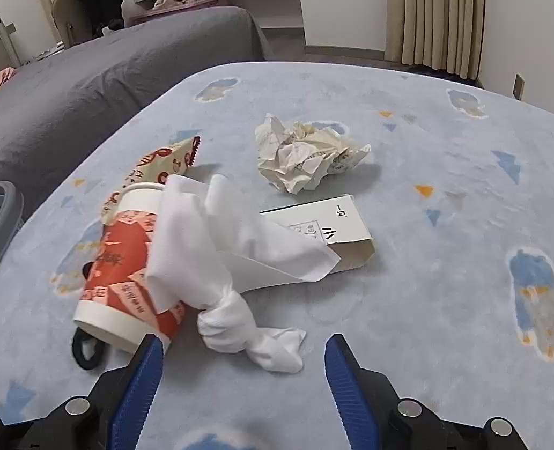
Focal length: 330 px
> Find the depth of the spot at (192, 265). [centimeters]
14.4
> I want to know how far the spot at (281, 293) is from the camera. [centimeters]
19.3
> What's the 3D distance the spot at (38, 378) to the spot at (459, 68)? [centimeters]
199.6
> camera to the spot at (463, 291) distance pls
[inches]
7.1
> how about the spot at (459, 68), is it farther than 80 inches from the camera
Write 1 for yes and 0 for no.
0
